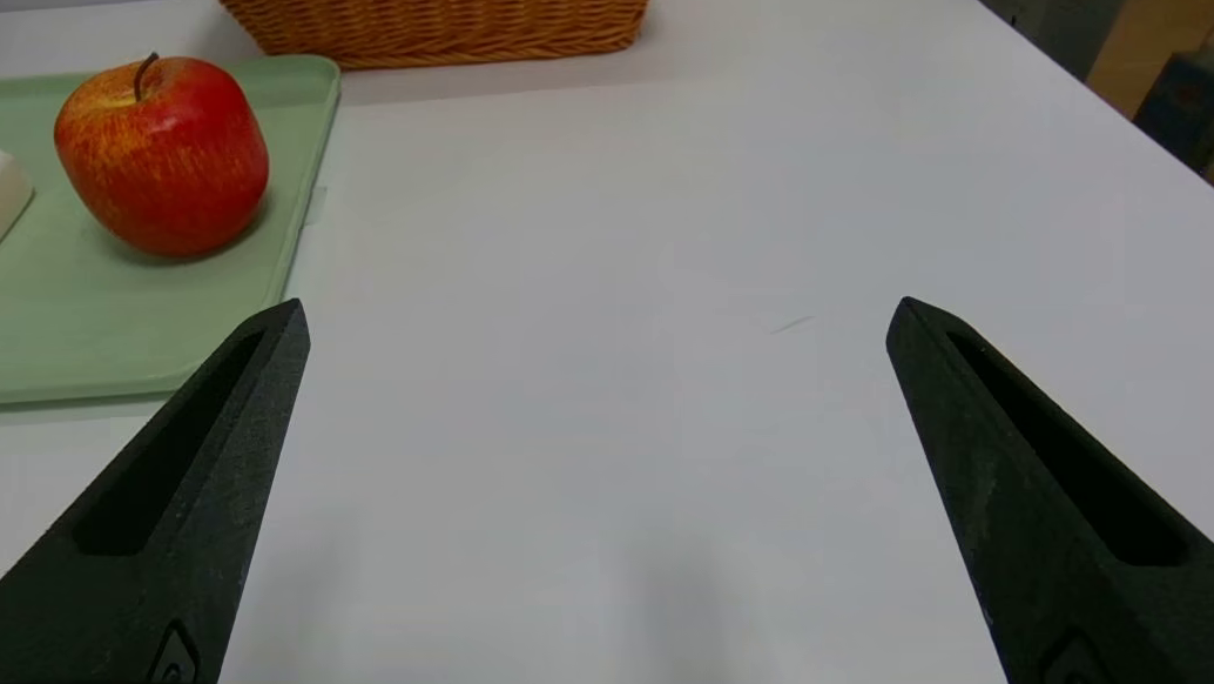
> To set a cup down as far from the green tray at (82,320) as possible, which side of the image should it go on, right or left? Answer in JSON.
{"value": "right"}
> After flipping this image so left swaps with right, is the green tray at (82,320) on the right or left? Answer in JSON.
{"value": "right"}
